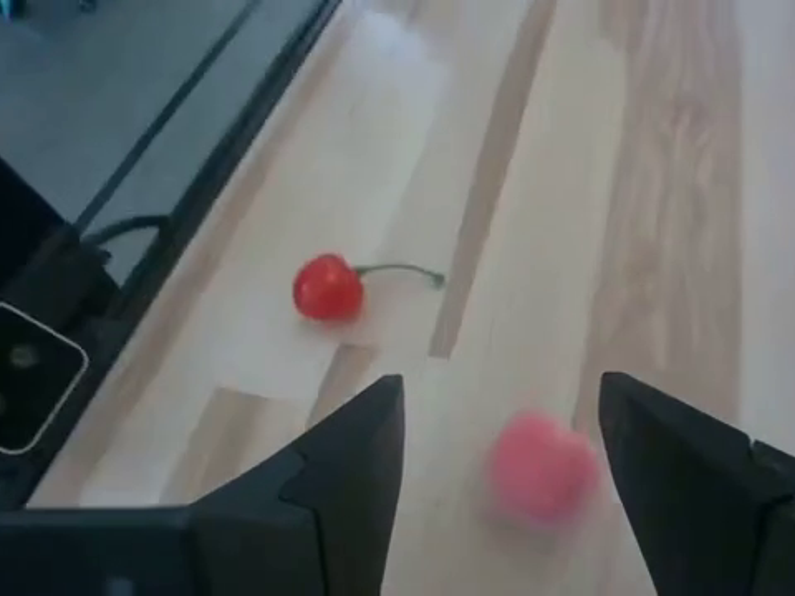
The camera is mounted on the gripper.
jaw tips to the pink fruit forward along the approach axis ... 14 millimetres
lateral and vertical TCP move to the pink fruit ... Right: 12 millimetres, down: 29 millimetres
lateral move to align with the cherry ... Left: 55 millimetres
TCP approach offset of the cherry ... 84 millimetres
